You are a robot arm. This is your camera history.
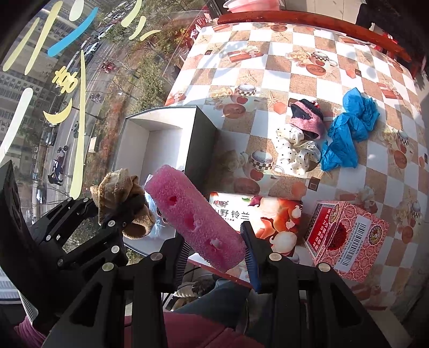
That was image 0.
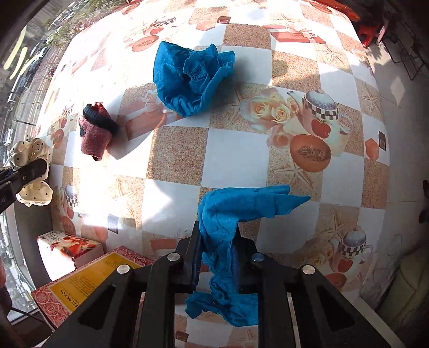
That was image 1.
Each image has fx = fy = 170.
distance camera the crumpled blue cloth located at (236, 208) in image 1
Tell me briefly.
It's about 0.086 metres away.
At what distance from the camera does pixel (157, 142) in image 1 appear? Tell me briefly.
Around 0.176 metres.
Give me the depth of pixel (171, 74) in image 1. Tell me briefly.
Maybe 0.130 metres.
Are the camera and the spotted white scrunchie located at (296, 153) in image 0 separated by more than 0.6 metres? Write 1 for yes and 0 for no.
0
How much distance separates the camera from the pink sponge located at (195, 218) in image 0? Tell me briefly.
I'd estimate 0.097 metres.
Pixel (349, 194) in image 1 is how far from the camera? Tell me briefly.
Roughly 0.148 metres from the viewpoint.
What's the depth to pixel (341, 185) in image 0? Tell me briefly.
I'd estimate 0.250 metres.
